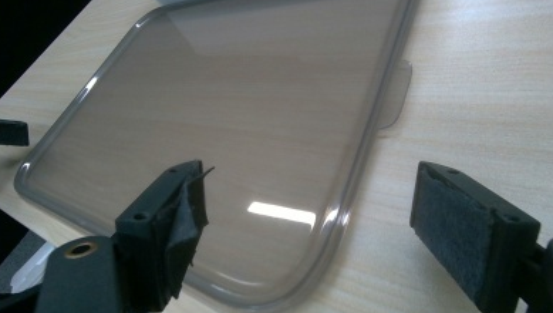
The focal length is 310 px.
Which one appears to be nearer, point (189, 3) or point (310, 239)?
point (310, 239)

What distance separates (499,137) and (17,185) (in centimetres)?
38.0

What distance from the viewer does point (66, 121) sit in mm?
320

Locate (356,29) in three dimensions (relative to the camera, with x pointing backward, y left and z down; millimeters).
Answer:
(-197, -51, -81)

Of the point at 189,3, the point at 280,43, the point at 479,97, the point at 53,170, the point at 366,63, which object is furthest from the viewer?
the point at 189,3

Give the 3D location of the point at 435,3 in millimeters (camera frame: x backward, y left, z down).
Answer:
(-178, -92, -89)

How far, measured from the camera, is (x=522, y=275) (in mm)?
62

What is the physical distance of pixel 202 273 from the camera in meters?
0.16

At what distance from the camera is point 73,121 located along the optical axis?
12.34 inches

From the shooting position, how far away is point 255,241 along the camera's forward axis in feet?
0.50

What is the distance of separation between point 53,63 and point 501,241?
0.54 meters

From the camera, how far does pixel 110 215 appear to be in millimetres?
213

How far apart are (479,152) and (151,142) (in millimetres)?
208

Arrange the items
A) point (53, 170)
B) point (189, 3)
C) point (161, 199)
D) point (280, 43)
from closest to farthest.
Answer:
point (161, 199) → point (280, 43) → point (53, 170) → point (189, 3)

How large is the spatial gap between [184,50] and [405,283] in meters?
0.26

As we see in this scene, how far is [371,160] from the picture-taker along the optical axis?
0.15m

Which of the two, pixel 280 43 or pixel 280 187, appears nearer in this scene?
pixel 280 187

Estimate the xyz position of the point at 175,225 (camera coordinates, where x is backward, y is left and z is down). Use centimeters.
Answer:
(-7.5, 2.4, 1.7)

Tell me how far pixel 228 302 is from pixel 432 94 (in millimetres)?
139

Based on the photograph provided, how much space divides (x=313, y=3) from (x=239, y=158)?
134 millimetres

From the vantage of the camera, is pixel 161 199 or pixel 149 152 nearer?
pixel 161 199

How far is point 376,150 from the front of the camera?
148 mm

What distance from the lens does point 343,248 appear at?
0.433 feet
